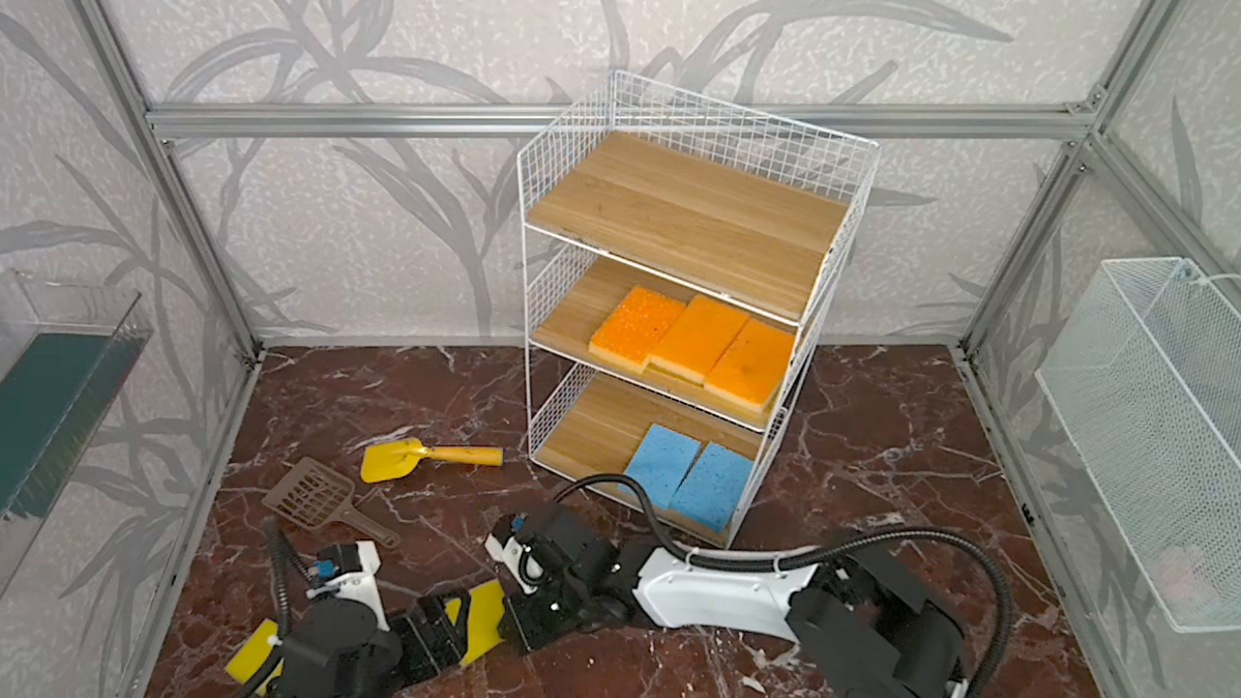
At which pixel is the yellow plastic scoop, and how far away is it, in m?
(390, 458), 1.077 m
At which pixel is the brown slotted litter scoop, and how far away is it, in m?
(311, 492), 1.054 m
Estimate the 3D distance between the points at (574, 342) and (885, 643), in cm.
48.9
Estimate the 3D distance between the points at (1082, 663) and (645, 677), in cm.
52.2
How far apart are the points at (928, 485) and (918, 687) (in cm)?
61.7
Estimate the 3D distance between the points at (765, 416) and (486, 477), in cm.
43.6
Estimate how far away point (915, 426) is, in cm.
113.8
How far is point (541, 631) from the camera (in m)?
0.827
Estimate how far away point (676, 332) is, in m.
0.873
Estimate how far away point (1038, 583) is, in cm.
97.4
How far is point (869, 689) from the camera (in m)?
0.525
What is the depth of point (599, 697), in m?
0.879
